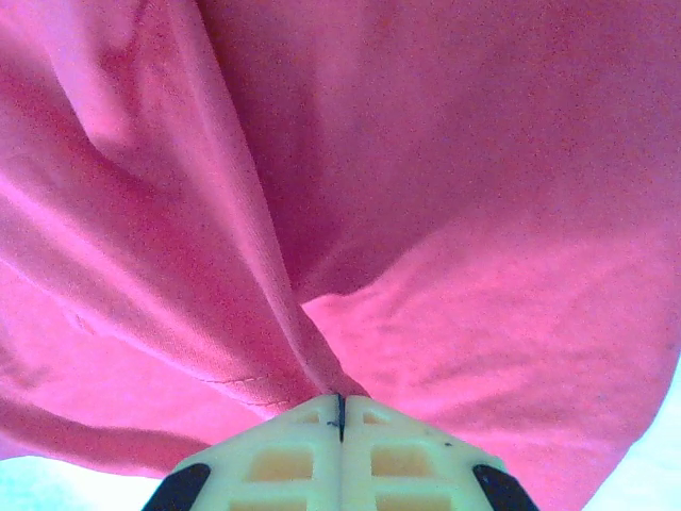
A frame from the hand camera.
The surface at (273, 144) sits 12.0 centimeters from the camera.
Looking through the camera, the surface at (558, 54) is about 8.8 centimeters away.
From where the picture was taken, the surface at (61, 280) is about 13.3 centimeters away.
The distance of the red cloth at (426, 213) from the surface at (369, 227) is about 1.7 centimeters.
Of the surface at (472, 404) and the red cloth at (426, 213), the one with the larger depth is the surface at (472, 404).
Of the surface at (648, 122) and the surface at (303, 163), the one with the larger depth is the surface at (303, 163).
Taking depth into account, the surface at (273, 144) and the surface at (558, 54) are 7.3 centimeters apart.
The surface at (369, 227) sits 12.3 centimeters from the camera.
